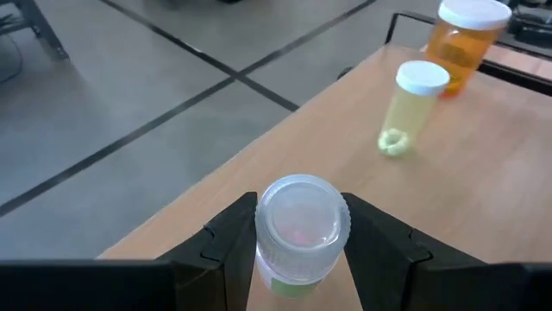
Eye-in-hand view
Left/right direction to push the small pinkish bottle located at column 301, row 226 to the yellow-green bottle located at column 413, row 107: right.
With respect to the small pinkish bottle located at column 301, row 226, the orange bottle located at column 466, row 39 is positioned to the right in the frame.
In this shot, the vertical image direction of the orange bottle located at column 466, row 39 with respect to the yellow-green bottle located at column 413, row 107 is up.
Pushing the small pinkish bottle located at column 301, row 226 to the orange bottle located at column 466, row 39 moves it, in depth from the camera, farther
the depth move for the yellow-green bottle located at column 413, row 107 to reach the small pinkish bottle located at column 301, row 226, relative to the camera, is closer
